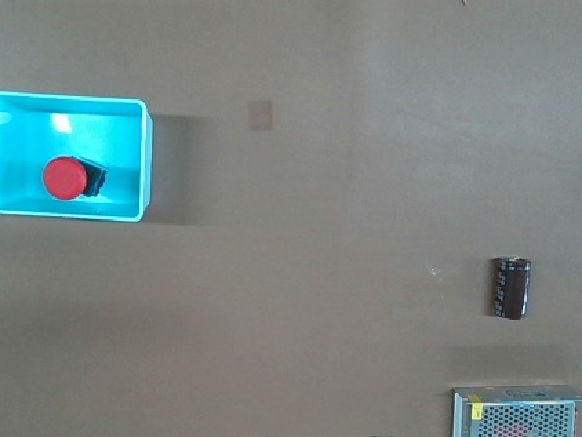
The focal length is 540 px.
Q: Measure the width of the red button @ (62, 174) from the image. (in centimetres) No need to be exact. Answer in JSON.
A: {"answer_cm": 4}
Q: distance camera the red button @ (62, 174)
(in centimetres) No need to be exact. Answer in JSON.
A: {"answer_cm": 47}
